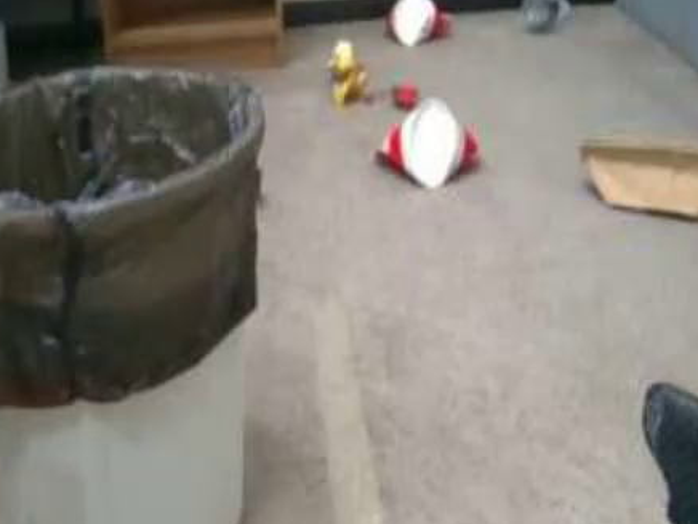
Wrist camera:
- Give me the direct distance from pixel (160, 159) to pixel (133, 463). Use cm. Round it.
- They're about 22 cm apart.
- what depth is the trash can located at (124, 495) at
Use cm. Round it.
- Approximately 50 cm.
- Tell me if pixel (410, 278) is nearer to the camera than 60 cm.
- no
